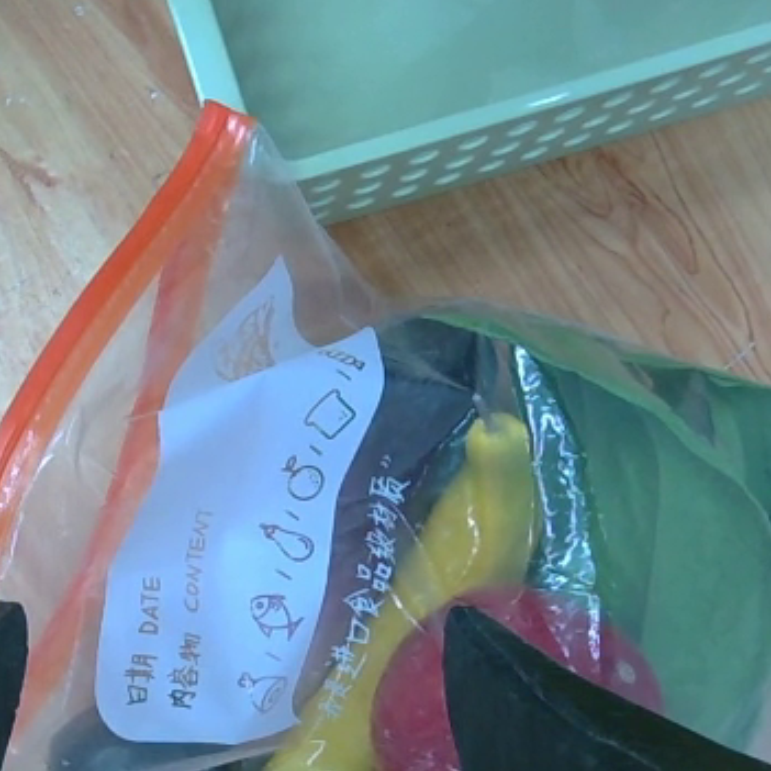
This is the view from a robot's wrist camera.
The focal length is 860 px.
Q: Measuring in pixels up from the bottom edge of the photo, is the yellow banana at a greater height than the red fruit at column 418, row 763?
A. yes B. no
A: A
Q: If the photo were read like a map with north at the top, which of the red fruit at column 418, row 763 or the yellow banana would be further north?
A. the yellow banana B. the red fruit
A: A
